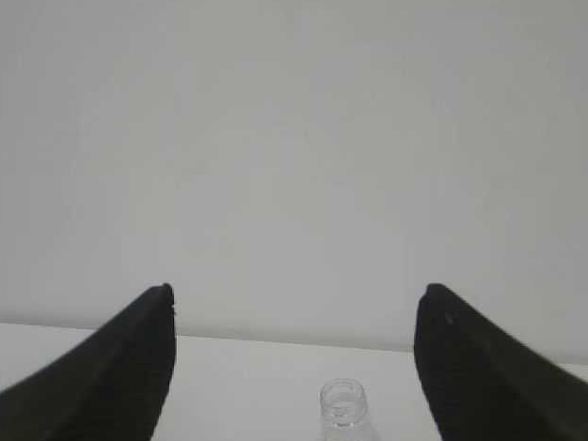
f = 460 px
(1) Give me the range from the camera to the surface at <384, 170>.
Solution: About 510 millimeters
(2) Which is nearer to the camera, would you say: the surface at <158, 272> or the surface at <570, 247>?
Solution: The surface at <570, 247>
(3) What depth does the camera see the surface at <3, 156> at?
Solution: About 616 millimeters
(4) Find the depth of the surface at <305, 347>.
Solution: About 613 millimeters
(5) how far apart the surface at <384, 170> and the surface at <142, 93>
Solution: About 293 millimeters
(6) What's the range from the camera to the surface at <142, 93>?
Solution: About 537 millimeters
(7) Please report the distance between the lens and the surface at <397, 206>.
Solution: About 525 millimeters
